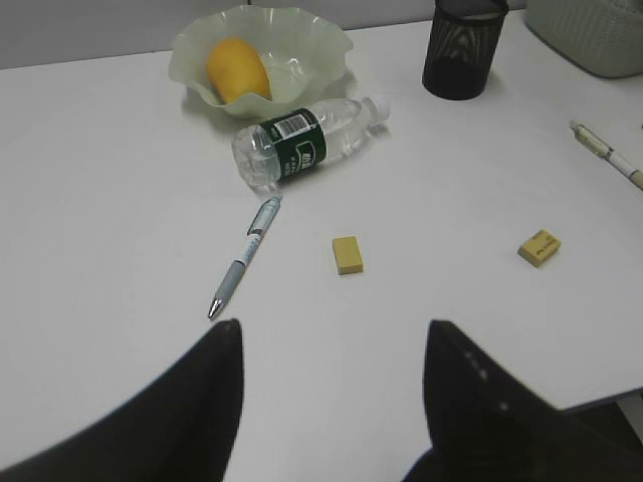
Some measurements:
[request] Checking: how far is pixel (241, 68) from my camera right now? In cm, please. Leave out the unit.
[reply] 55.3
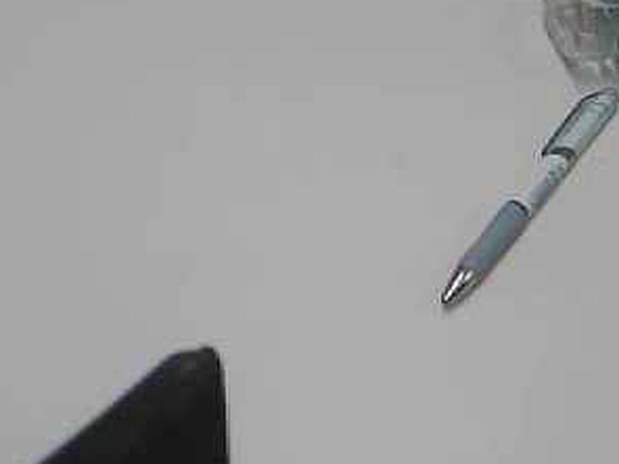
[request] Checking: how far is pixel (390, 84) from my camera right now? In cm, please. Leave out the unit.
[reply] 48.0
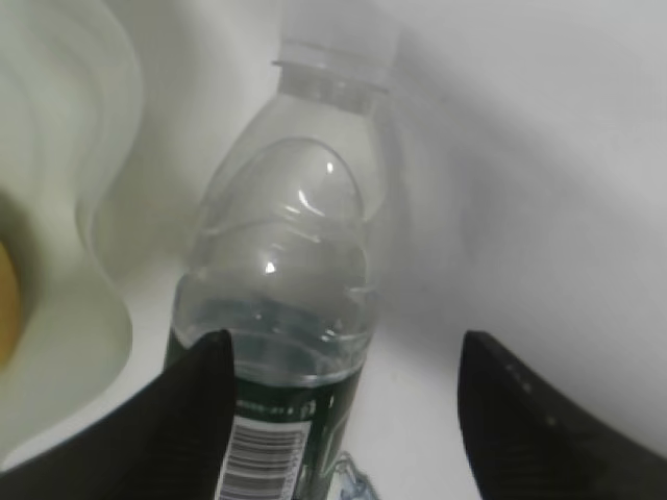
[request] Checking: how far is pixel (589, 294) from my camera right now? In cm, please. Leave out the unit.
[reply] 17.7
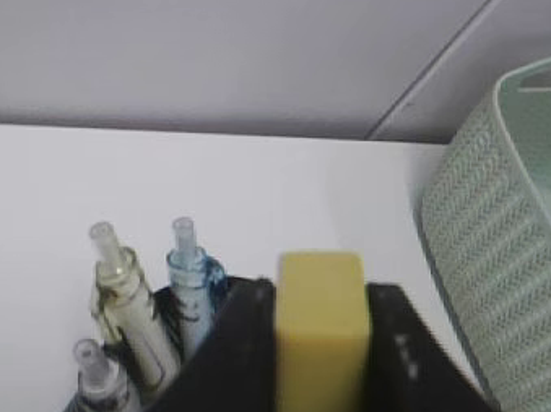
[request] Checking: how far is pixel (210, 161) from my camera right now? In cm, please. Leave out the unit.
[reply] 38.4
